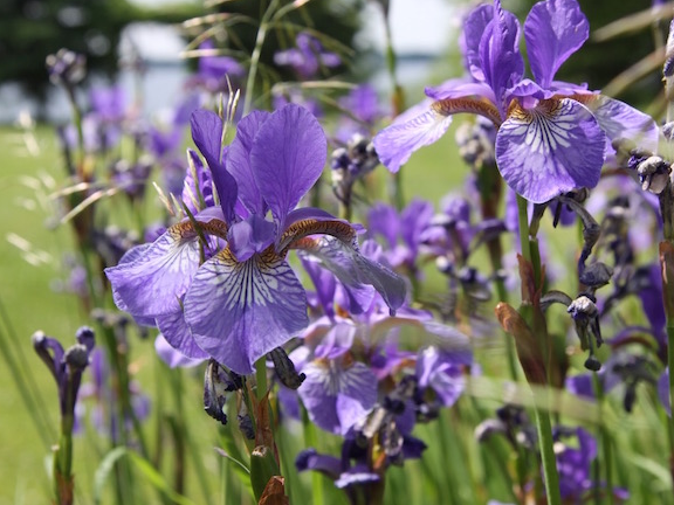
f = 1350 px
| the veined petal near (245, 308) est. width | 0.03 m. |
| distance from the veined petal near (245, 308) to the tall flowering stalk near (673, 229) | 0.11 m. |
